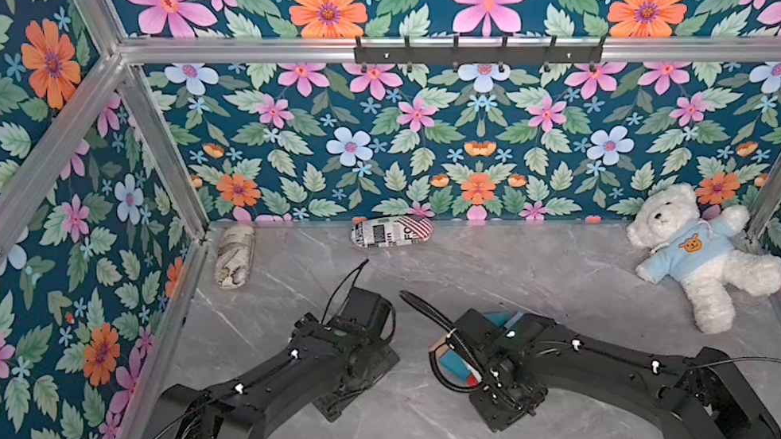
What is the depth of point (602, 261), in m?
1.169
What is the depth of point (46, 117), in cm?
82.0
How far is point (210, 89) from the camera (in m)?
1.019
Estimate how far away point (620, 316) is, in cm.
109.0
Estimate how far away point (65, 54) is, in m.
0.857
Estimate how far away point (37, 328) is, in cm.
81.2
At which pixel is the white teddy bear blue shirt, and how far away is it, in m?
(690, 245), 1.077 m
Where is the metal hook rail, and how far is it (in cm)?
(504, 54), 93.3 cm
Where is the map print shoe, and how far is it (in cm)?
(237, 241), 115.3 cm
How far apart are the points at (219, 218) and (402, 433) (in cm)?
65.6
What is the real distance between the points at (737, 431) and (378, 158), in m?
0.817
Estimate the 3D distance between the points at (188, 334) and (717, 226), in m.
0.992
